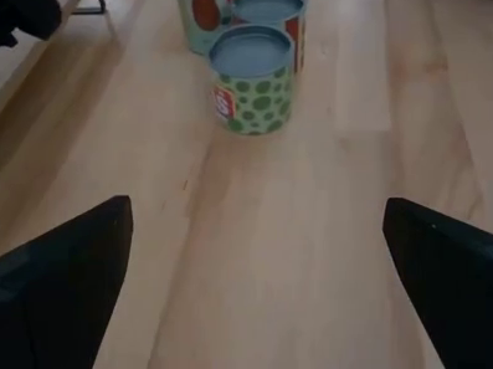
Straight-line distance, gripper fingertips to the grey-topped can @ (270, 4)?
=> about 27.4 centimetres
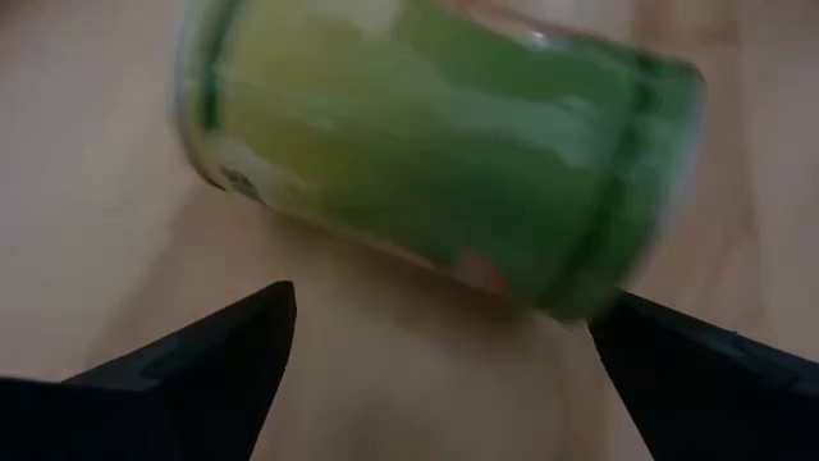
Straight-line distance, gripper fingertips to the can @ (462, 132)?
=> about 4.7 centimetres
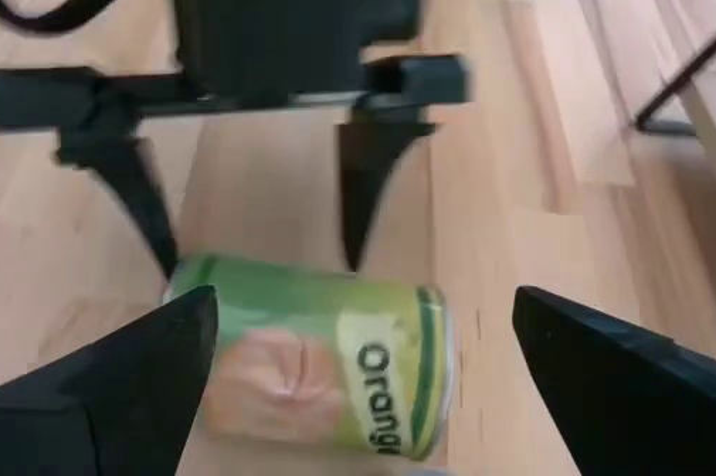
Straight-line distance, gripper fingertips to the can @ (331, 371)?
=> about 5.5 centimetres
